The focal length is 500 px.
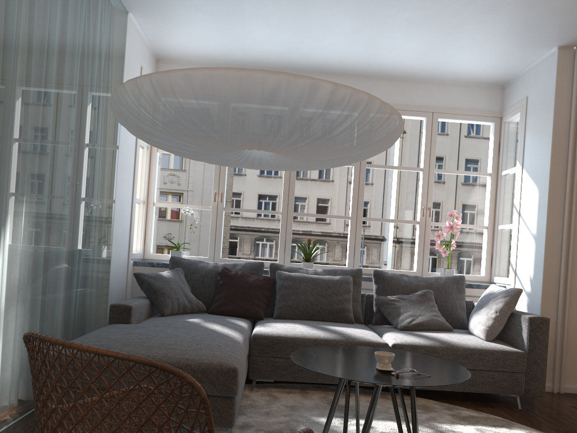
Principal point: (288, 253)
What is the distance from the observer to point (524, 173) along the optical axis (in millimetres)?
4446

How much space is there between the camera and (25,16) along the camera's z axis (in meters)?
2.42

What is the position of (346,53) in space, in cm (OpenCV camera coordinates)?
(52, -179, 445)

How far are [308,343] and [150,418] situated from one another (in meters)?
2.34

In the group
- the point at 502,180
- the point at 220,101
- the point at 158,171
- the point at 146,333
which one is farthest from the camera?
the point at 158,171

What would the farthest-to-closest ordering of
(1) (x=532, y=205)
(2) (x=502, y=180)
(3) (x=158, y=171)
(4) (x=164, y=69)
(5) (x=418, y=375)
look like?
(3) (x=158, y=171) > (2) (x=502, y=180) > (4) (x=164, y=69) > (1) (x=532, y=205) > (5) (x=418, y=375)

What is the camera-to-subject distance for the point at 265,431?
266cm

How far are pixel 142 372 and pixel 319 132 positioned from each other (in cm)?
136

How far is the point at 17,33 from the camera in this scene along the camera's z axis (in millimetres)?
2360

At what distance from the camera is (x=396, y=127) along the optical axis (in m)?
2.32

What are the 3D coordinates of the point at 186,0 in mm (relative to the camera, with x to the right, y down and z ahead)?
(-752, -1875, 3685)

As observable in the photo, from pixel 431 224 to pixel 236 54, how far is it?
2.49 meters

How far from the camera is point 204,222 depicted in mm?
61445

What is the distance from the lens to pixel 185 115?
2.06m

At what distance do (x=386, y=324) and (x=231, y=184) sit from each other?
190 feet

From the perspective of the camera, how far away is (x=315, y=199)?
5962 cm

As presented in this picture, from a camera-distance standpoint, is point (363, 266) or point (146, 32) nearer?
point (146, 32)

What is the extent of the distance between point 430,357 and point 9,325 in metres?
2.15

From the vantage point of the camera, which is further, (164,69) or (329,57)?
(164,69)

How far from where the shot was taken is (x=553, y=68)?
4082mm

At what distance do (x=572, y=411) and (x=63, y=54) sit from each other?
4.02 metres

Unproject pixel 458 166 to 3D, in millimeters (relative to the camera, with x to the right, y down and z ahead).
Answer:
(17864, -9244, 52397)

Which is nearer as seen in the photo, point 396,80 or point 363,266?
point 396,80
